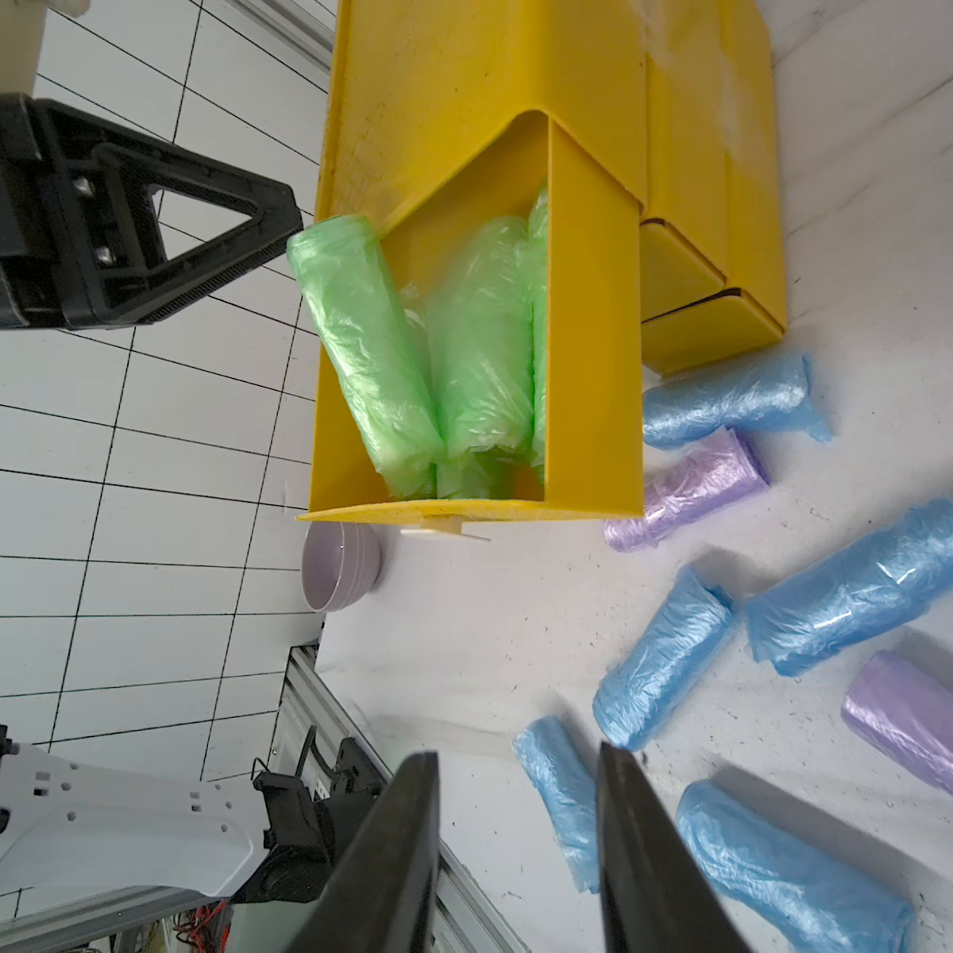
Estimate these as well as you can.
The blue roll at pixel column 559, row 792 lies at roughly 35.6 cm from the camera.
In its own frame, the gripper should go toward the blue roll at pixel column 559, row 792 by 2.8 cm right and 24.7 cm down.
